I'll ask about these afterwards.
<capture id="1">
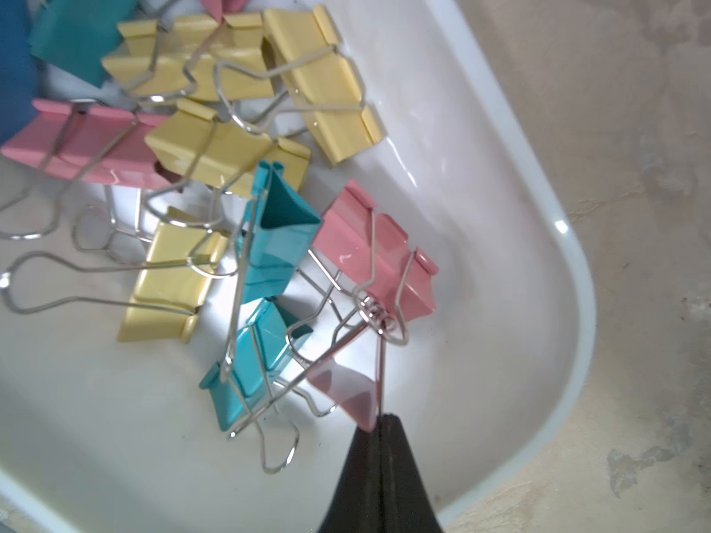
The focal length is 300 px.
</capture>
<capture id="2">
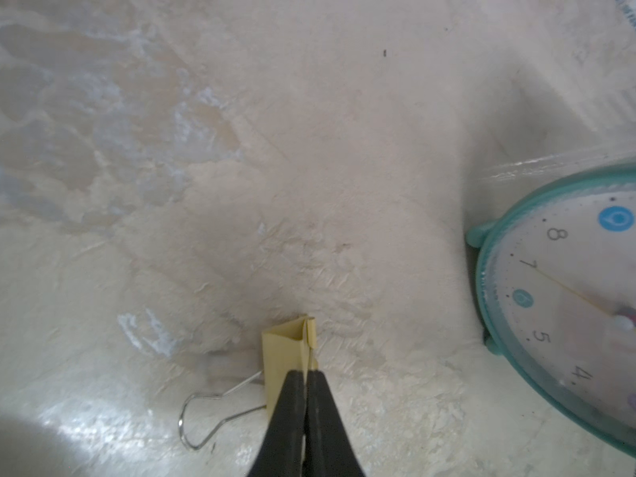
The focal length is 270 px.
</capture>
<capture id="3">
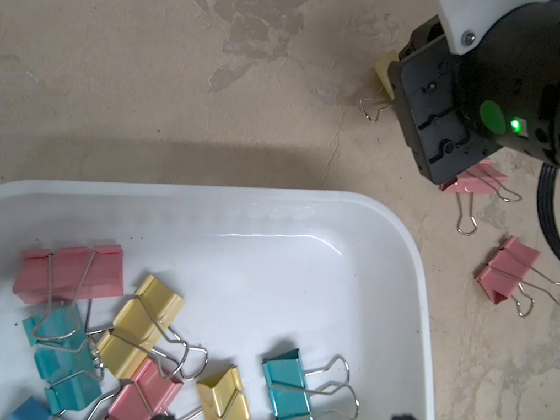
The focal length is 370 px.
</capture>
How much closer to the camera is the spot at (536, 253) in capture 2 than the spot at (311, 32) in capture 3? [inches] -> 5.2 in.
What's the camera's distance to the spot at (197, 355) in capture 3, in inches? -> 8.8 in.
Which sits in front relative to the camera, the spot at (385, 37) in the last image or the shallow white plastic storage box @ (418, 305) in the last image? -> The shallow white plastic storage box @ (418, 305) in the last image.
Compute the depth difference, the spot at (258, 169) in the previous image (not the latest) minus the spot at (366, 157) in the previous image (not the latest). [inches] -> -1.0 in.
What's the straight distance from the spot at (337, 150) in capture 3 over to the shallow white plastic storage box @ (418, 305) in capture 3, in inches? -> 4.6 in.
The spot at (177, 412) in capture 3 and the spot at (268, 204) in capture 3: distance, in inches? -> 5.1 in.
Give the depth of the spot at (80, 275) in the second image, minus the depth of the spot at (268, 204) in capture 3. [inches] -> -3.9 in.
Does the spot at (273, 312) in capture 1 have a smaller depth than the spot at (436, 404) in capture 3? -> Yes.
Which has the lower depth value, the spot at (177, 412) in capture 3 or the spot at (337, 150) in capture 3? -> The spot at (177, 412) in capture 3.
